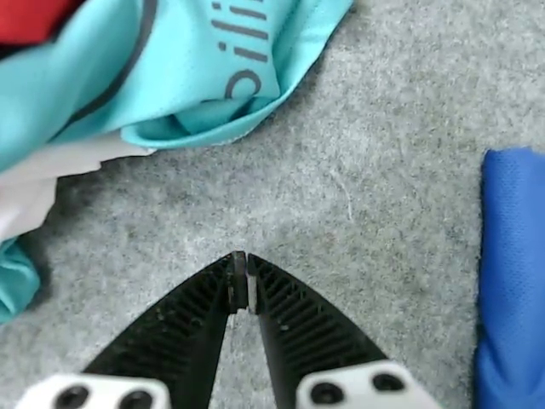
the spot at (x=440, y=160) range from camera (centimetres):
16
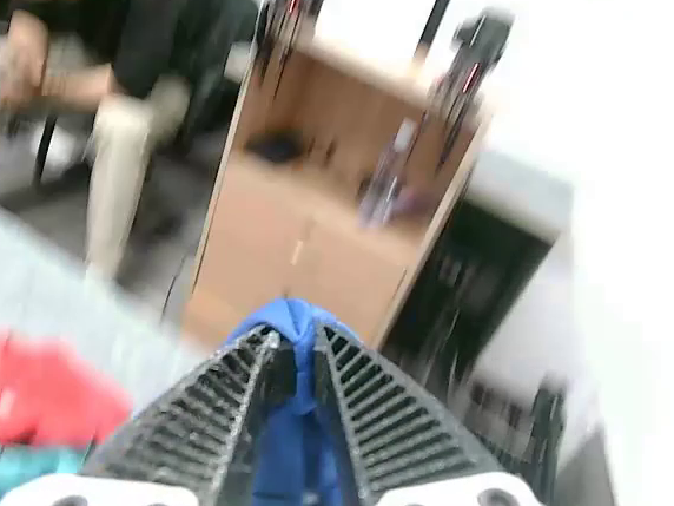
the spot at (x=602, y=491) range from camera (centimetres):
99
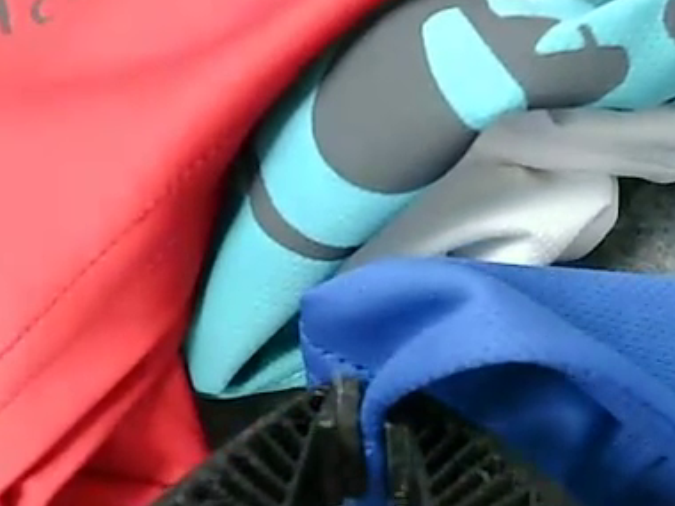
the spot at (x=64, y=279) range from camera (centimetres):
13
